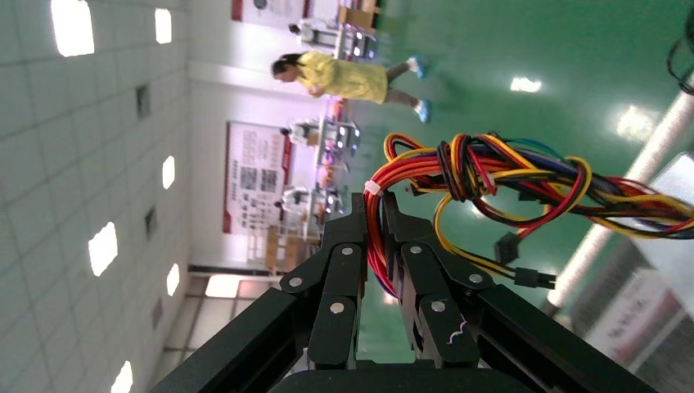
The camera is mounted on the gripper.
Operator: Find the distance between the spot at x=643, y=335 and the camera.
[A] 6.4in
[B] 41.1in
[C] 11.9in
[D] 22.1in
Robot: D
Operator: Find the distance between the spot at x=656, y=326 and the camera.
[A] 14.8in
[B] 21.8in
[C] 31.9in
Robot: B
Operator: How far does the camera sit from the spot at x=652, y=352?
[A] 161.9in
[B] 83.2in
[C] 42.7in
[D] 21.9in
Robot: D
Operator: Tell me the distance between the spot at x=637, y=367 and the spot at x=652, y=332.
[A] 2.8in
[B] 1.4in
Robot: A
Operator: What distance is the spot at x=642, y=349 from the camera at?
[A] 3.2in
[B] 22.3in
[C] 6.1in
[D] 11.7in
Robot: B
